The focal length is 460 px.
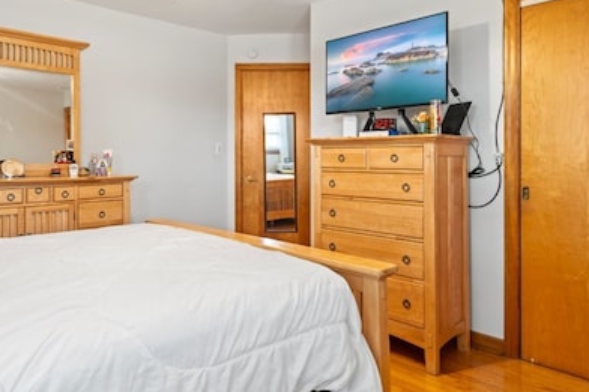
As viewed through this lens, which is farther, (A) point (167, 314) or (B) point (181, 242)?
(B) point (181, 242)

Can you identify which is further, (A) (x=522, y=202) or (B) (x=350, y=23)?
(B) (x=350, y=23)

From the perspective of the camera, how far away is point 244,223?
194 inches

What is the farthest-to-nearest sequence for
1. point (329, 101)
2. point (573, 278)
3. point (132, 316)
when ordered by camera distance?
point (329, 101) → point (573, 278) → point (132, 316)

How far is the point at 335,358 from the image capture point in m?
1.51

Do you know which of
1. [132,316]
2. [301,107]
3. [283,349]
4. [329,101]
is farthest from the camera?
[301,107]

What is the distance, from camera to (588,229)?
8.32 feet

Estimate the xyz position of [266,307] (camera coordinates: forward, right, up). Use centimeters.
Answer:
(137, -8, -31)

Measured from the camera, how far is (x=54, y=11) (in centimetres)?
354

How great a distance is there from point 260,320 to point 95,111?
3.16m

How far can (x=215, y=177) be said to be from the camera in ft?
15.9

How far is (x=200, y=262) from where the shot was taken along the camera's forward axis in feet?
5.59

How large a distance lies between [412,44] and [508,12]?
57 centimetres

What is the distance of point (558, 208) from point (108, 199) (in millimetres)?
3056

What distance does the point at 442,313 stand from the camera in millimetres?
2684

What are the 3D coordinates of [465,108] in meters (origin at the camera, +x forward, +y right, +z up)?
(2.81, 1.04, 0.54)

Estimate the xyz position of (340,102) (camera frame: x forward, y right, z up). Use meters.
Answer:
(3.38, 0.34, 0.70)

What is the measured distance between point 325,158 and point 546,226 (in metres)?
1.34

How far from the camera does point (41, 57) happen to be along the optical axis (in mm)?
3483

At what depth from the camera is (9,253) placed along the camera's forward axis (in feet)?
6.01

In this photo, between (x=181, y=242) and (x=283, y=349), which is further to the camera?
(x=181, y=242)

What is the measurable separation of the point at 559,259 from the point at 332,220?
4.24 feet

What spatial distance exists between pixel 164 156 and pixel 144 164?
0.22 metres
